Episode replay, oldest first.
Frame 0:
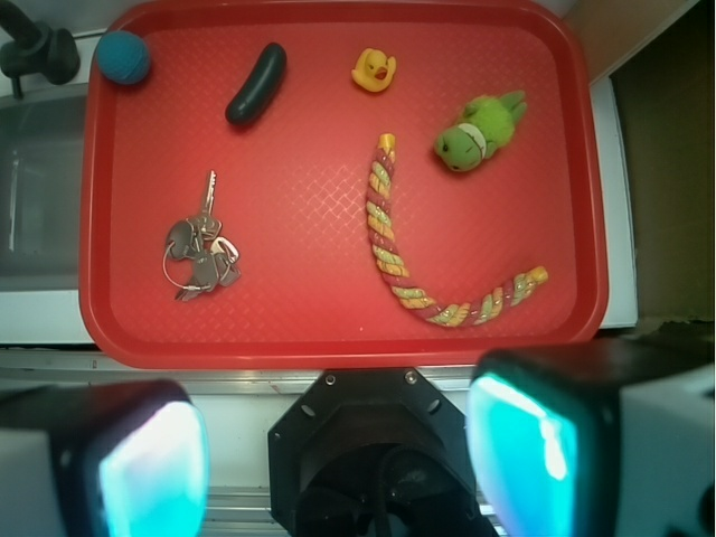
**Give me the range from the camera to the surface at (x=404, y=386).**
The surface at (x=404, y=386) sits about 26.5 cm away.

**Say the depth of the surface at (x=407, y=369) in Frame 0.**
The depth is 26.9 cm.

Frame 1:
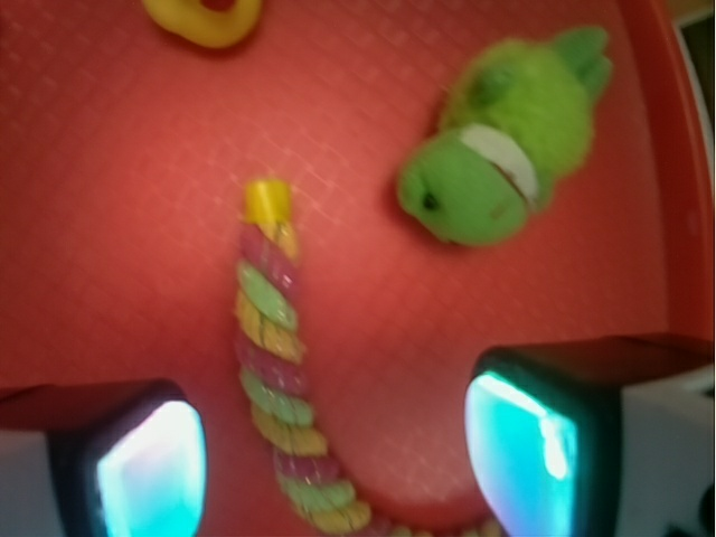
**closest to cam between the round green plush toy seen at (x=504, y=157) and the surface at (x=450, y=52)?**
The round green plush toy seen at (x=504, y=157) is closest.

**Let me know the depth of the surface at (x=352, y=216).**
The depth is 11.8 cm.

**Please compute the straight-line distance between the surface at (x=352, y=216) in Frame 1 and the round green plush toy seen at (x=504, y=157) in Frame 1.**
Best guess: 4.7 cm.

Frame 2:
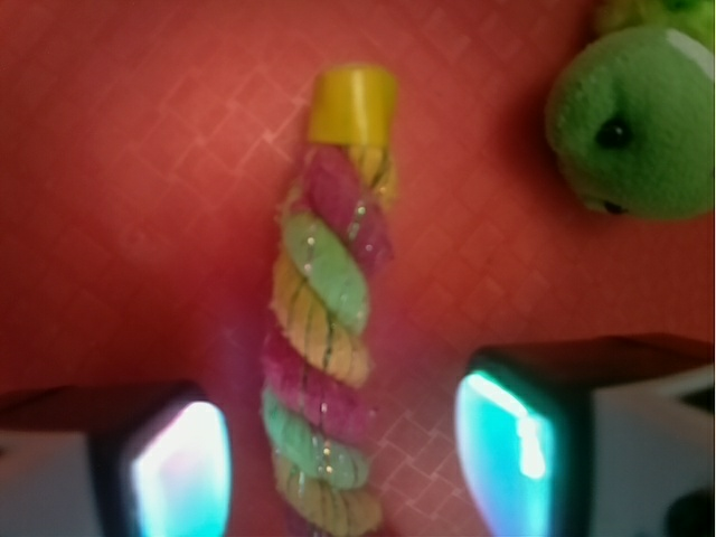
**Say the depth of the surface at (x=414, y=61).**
6.7 cm.

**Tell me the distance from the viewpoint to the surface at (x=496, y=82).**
The depth is 7.0 cm.

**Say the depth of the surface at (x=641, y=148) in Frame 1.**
It's about 13.9 cm away.

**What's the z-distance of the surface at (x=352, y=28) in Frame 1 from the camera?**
11.3 cm or so.

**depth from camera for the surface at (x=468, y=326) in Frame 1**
Close to 12.8 cm.

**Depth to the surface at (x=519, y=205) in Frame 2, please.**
7.5 cm or so.

